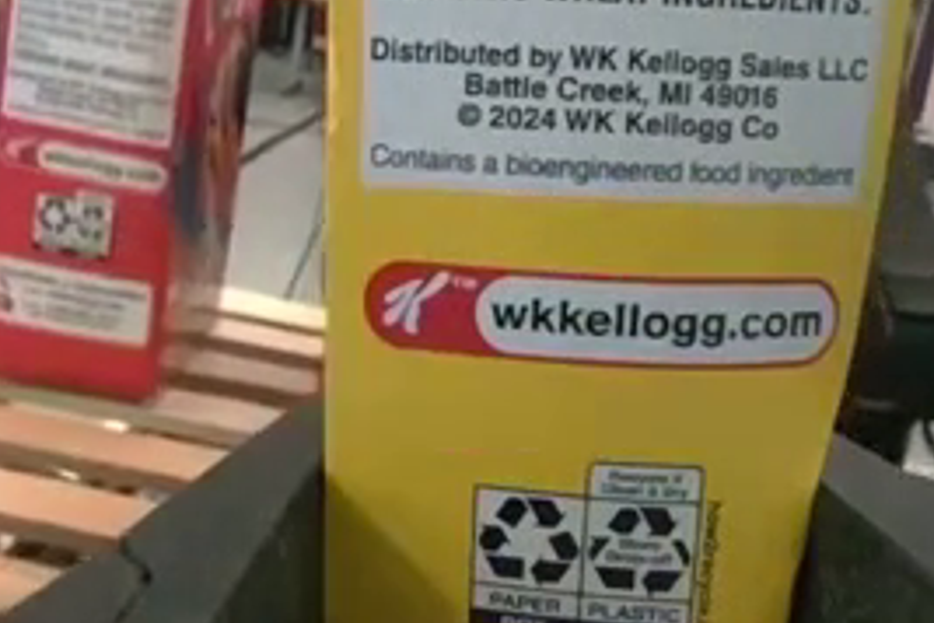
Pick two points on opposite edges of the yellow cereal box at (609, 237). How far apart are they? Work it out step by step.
Physical size ~ 3.9 cm
Edges: (325, 233), (871, 241)
Size in pixels = sqrt((871 - 325)**2 + (241 - 233)**2) = 546 px
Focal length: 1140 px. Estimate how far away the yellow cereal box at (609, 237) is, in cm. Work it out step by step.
Distance = focal length * physical size / size in pixels = 1140 * 3.9 / 546 = 8.1 cm
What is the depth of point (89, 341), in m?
0.244
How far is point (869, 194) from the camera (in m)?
0.081
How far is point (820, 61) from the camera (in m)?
0.078
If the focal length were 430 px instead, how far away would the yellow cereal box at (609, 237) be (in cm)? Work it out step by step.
Distance = focal length * physical size / size in pixels = 430 * 3.9 / 546 = 3.1 cm
